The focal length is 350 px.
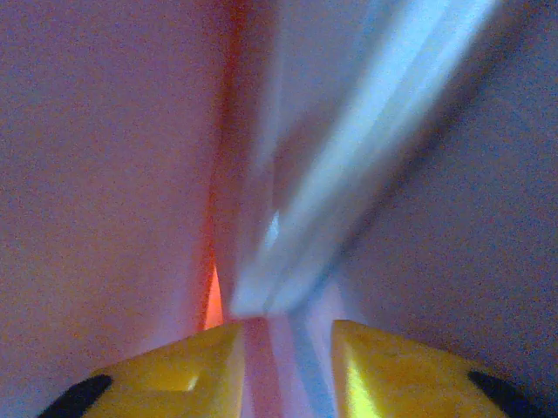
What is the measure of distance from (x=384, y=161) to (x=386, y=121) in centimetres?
1.1

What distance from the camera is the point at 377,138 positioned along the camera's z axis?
8.4 cm

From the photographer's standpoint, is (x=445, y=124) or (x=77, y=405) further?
(x=445, y=124)

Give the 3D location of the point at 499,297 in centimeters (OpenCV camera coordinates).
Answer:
(4.2, 1.6, 6.6)

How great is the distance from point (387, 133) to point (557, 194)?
0.04 metres

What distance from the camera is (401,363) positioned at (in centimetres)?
6.9

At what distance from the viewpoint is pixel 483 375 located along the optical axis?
0.202 feet

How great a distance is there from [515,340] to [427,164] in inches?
1.62

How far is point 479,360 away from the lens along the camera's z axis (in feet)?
0.22

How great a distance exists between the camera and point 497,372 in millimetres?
65

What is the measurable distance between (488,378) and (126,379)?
2.58 inches

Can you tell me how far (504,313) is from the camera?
2.55 inches

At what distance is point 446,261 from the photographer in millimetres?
77

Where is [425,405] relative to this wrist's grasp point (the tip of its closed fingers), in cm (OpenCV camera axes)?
(2.3, -0.2, -3.6)

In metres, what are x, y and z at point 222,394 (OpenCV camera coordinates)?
(-0.011, 0.035, 0.066)

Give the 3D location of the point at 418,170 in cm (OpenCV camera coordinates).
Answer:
(3.5, -1.1, 8.5)

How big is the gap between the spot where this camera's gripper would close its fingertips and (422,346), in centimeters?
3.5

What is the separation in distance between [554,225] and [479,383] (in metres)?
0.03

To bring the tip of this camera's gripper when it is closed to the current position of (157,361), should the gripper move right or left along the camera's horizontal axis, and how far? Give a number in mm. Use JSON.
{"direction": "left", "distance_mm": 27}

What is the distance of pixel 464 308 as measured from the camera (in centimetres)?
7.2

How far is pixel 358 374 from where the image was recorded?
2.52 inches

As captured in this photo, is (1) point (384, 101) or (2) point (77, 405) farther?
(1) point (384, 101)

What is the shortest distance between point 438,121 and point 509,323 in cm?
4.5

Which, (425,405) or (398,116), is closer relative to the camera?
(425,405)
